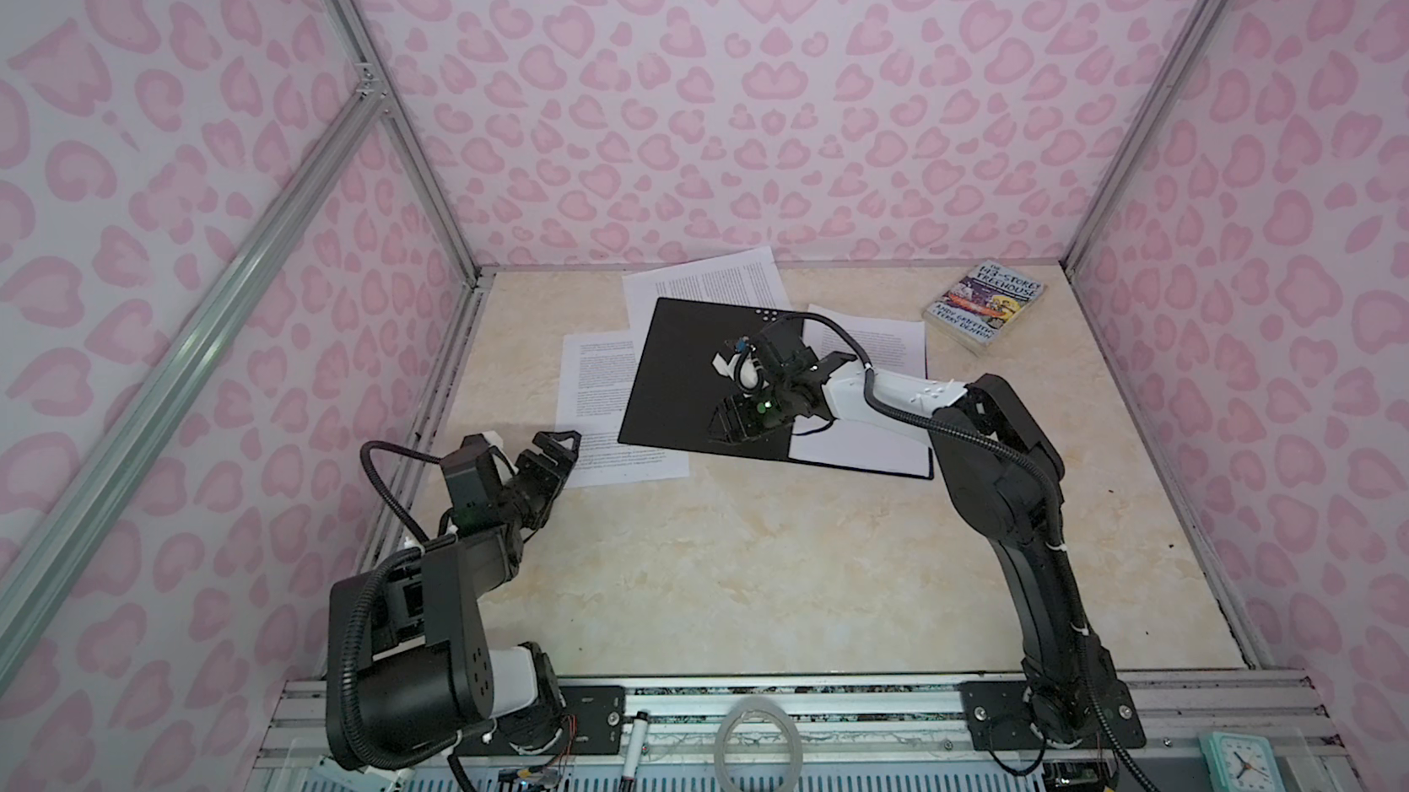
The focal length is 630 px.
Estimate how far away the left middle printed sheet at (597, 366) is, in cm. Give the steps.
Physical span ≈ 13.3 cm
Endpoints: (558, 366), (636, 366)
Apparent span = 636 - 558 = 78 px
Depth = focal length · physical span / apparent span = 630 · 13.3 / 78 = 107.4 cm
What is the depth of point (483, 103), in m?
0.999
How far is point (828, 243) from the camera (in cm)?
123.2
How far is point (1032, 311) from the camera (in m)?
1.128
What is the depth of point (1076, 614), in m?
0.629
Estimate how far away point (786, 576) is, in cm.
86.3
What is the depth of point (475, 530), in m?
0.690
